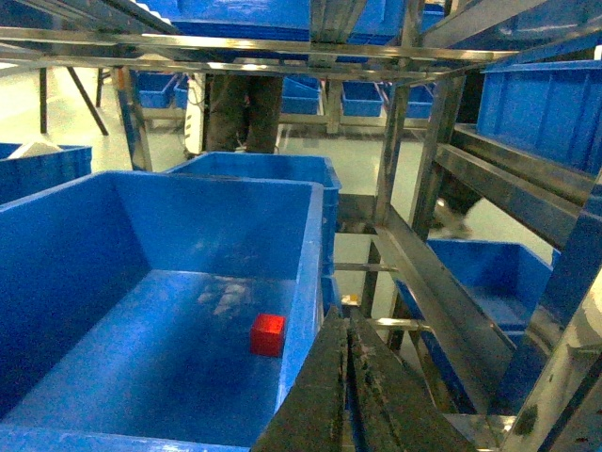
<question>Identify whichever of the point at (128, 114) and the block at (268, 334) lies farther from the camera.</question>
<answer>point at (128, 114)</answer>
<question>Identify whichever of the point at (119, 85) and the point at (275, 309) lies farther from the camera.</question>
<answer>point at (119, 85)</answer>
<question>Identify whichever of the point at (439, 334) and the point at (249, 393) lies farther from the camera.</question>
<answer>point at (439, 334)</answer>
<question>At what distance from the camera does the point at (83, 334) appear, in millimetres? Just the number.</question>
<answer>484</answer>
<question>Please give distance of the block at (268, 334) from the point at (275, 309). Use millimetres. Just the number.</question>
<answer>109</answer>
